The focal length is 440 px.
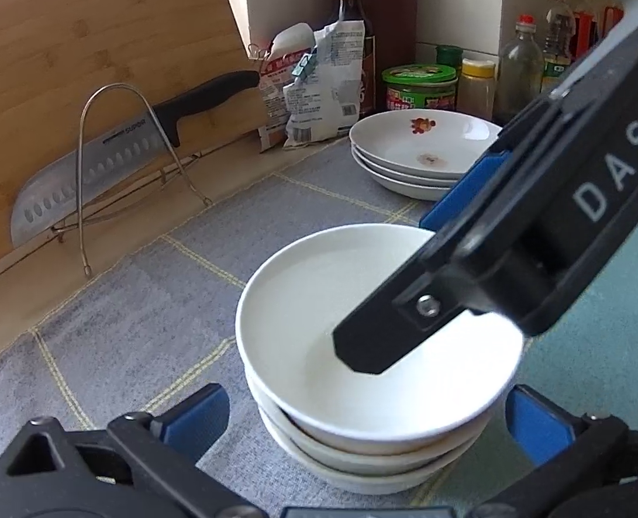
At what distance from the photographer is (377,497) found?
0.188 metres

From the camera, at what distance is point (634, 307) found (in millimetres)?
270

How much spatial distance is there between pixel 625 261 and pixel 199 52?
1.538ft

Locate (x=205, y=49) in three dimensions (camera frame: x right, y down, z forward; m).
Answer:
(-0.127, -0.226, 0.424)

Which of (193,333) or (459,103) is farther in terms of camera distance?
(459,103)

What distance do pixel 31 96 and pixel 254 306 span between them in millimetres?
318

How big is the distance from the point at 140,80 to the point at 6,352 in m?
0.275

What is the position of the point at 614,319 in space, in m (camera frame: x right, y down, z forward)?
(0.214, 0.042, 0.262)

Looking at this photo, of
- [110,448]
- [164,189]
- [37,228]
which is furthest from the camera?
[164,189]

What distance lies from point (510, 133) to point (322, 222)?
0.809 ft

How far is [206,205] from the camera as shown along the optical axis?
438 mm

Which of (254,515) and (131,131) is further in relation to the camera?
(131,131)

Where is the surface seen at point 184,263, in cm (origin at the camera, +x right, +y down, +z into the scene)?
(-11.5, 0.3, 36.0)

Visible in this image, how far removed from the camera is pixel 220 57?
0.436 meters

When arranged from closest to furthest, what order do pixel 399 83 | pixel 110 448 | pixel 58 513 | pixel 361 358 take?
pixel 58 513, pixel 110 448, pixel 361 358, pixel 399 83

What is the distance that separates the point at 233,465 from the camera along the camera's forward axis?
208mm

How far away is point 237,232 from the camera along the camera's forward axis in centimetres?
39.2

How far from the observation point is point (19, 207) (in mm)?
305

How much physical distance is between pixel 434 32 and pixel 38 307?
0.654 metres

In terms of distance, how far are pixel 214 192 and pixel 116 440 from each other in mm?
401

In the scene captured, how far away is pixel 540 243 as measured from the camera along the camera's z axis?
0.059 meters

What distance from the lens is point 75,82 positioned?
0.335 metres

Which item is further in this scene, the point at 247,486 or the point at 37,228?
the point at 37,228
